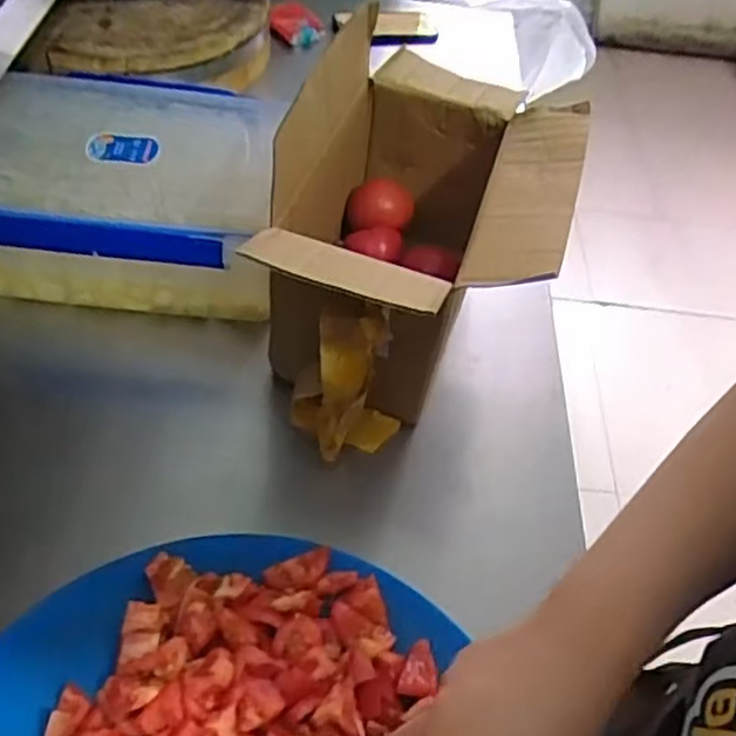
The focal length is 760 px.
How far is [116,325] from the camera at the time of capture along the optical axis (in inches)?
31.08

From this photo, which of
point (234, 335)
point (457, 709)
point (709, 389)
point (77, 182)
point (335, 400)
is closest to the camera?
point (457, 709)

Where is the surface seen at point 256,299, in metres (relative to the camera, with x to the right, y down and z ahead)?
(-0.111, -0.068, 0.748)

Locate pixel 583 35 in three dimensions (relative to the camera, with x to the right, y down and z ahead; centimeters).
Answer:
(45.9, -71.0, 165.7)

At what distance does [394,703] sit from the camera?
0.503 metres

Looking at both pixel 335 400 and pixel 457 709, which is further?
pixel 335 400

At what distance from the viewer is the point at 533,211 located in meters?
0.613

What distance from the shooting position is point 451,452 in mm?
707

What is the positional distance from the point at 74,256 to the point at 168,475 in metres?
0.225

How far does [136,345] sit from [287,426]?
0.221m

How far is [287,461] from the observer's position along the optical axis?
2.211ft

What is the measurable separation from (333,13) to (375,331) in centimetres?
87.3

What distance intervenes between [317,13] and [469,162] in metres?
0.602

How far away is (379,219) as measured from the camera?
32.20 inches

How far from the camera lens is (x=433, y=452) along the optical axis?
703 millimetres

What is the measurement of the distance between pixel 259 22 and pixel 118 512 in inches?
28.60

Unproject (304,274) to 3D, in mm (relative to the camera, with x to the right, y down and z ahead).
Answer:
(-45, -65, 527)

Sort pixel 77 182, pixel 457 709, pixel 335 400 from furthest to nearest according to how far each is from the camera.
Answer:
pixel 77 182 > pixel 335 400 > pixel 457 709

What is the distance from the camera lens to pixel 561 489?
2.274 ft

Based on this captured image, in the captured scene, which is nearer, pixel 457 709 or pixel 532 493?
pixel 457 709

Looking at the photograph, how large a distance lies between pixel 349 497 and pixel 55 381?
1.227ft

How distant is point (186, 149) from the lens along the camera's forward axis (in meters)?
0.770

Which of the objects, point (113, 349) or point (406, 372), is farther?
point (113, 349)
